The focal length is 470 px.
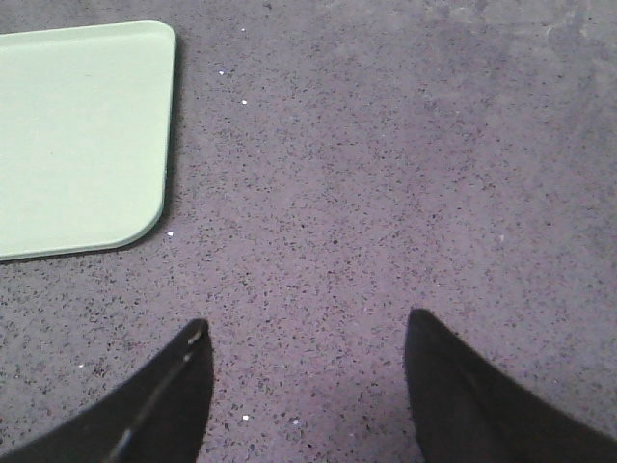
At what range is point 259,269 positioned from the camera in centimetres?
32.1

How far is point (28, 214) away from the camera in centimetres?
35.3

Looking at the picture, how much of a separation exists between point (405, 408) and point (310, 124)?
0.234 meters

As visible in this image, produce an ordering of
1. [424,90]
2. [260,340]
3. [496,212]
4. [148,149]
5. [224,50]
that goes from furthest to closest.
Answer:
[224,50] → [424,90] → [148,149] → [496,212] → [260,340]

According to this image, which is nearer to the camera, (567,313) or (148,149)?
(567,313)

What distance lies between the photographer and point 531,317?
29.3 cm

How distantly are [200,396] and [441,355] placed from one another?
0.161ft

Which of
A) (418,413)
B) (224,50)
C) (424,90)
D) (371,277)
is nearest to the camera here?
(418,413)

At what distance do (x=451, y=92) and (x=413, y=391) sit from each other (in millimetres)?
358

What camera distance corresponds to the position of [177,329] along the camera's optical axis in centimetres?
29.8

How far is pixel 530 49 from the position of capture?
0.445m

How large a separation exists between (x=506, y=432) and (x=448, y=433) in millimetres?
22

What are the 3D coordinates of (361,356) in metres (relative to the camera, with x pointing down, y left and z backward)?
(0.081, -0.033, -0.283)

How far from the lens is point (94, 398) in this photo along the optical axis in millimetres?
276

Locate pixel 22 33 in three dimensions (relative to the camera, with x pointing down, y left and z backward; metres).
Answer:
(-0.185, 0.280, -0.474)

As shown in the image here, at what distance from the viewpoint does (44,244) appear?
335mm

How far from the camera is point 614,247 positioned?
31.9 centimetres

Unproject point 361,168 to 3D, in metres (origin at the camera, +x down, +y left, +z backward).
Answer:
(-0.040, -0.043, -0.369)

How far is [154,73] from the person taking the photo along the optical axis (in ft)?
1.457

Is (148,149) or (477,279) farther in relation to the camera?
(148,149)

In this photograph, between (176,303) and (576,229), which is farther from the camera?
(576,229)

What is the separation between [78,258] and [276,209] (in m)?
0.141

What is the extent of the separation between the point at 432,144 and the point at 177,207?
20.5 cm
